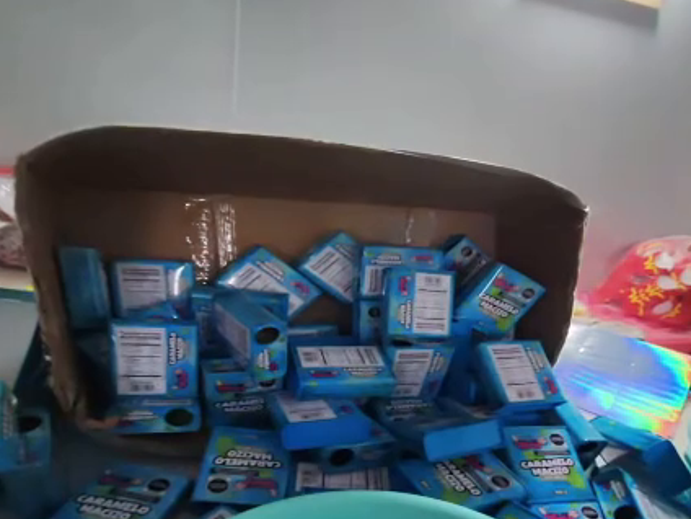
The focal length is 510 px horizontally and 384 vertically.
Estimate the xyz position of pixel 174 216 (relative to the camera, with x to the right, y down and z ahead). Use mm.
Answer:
(-178, -55, 592)

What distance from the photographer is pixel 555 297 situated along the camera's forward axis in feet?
1.89

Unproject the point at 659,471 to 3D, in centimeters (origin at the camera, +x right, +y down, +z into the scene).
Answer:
(30.8, 26.7, 43.2)

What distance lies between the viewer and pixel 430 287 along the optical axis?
0.57 metres

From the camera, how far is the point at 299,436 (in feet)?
1.41

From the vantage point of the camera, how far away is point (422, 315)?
1.839 feet

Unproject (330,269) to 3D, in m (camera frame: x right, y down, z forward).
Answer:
(-0.016, 0.018, 0.622)

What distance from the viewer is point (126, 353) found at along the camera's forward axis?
0.48 meters

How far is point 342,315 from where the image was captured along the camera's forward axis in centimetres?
63.2

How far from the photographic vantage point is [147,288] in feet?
1.80

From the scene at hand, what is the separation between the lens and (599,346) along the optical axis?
839 mm

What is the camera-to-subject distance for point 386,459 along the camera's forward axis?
443mm
